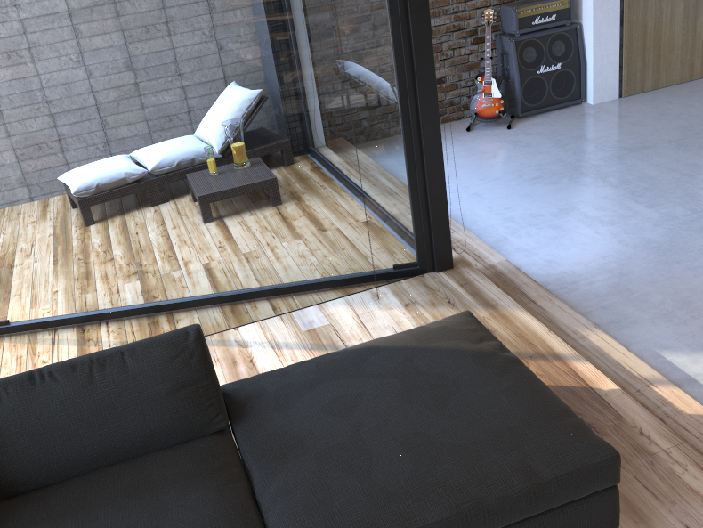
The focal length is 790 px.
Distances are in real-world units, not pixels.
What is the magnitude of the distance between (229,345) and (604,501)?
2.04 metres

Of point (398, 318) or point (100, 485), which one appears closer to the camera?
point (100, 485)

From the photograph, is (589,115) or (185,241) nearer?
(185,241)

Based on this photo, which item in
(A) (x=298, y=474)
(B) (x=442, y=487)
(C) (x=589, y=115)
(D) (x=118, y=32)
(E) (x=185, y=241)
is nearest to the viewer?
(B) (x=442, y=487)

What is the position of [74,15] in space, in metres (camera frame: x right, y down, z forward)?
(-1.24, -1.11, 3.60)

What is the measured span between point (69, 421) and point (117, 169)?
1.80 metres

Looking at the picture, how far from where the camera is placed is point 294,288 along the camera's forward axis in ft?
13.8

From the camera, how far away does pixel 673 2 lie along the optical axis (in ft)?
23.0

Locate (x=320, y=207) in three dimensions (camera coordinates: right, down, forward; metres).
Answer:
(-0.16, -0.29, 4.02)

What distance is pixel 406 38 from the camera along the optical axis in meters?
3.65

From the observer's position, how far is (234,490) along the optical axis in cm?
230

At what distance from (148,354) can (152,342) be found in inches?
1.7

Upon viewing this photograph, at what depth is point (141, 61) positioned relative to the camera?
3.69m

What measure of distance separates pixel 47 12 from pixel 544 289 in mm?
2687

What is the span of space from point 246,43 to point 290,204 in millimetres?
806

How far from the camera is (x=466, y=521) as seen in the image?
2.10m

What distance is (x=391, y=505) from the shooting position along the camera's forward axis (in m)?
2.13

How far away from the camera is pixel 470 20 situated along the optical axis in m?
6.98

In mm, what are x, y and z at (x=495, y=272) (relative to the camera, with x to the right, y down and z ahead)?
(780, 49, 4269)

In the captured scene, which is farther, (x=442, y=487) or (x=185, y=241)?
(x=185, y=241)

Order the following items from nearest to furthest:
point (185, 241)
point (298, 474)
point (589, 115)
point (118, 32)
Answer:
point (298, 474) < point (118, 32) < point (185, 241) < point (589, 115)

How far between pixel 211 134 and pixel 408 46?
1022 millimetres

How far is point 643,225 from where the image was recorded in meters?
4.76
